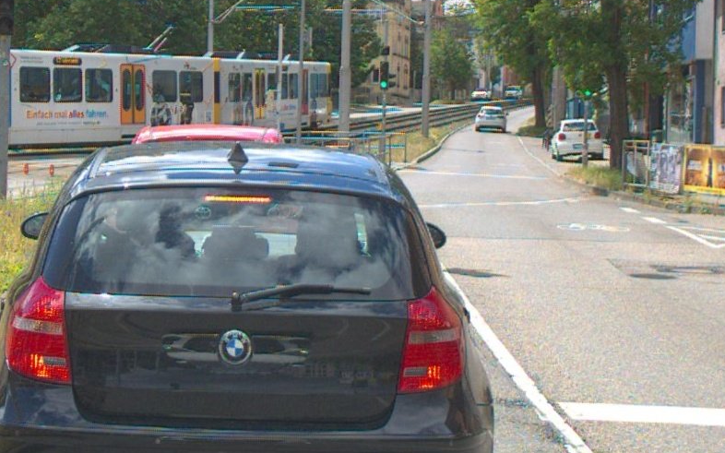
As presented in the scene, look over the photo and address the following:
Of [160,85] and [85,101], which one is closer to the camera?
[85,101]

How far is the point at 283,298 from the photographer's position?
4407 mm

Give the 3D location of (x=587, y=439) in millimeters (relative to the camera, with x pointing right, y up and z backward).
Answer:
(1107, -1008, -7738)

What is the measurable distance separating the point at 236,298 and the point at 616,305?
9339 mm

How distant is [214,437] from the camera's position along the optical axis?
434 cm

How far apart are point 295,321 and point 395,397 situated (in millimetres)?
357

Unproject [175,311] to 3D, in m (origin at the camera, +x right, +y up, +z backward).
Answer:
(-0.56, -0.24, -4.47)

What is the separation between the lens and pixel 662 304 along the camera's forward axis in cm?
1352

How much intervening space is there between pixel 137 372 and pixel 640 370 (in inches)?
236

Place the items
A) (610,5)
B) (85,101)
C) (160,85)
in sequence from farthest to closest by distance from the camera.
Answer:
(160,85) → (85,101) → (610,5)

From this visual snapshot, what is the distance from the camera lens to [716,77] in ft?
155

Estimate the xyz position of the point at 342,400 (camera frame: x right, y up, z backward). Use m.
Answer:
(-0.06, -0.49, -4.51)

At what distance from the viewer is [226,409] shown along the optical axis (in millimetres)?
4584

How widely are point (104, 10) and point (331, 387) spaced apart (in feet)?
219

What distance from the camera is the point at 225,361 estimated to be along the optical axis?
436 cm

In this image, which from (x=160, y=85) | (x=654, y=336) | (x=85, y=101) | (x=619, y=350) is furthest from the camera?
(x=160, y=85)

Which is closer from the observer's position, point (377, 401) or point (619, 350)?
point (377, 401)

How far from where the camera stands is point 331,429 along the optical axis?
4.46 meters

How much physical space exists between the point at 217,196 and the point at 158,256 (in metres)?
0.52

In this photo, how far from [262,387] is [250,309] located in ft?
0.72

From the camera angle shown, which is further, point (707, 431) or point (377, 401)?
point (707, 431)

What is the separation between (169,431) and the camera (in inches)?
175

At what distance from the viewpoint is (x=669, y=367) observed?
1003cm
